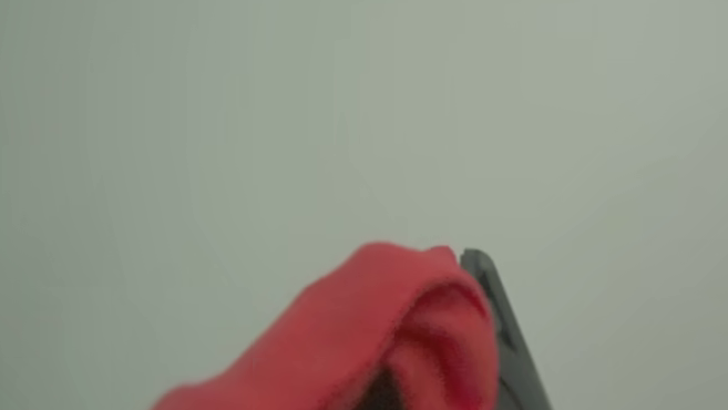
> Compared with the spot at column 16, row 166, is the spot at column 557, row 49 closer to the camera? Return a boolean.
true
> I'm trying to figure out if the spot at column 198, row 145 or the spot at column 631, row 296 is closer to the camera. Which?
The nearer one is the spot at column 631, row 296.
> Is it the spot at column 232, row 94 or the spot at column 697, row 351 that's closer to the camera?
It's the spot at column 697, row 351.
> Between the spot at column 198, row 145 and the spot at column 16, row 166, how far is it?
Close to 7.7 inches.
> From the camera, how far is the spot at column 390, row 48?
It's 22.4 inches away.
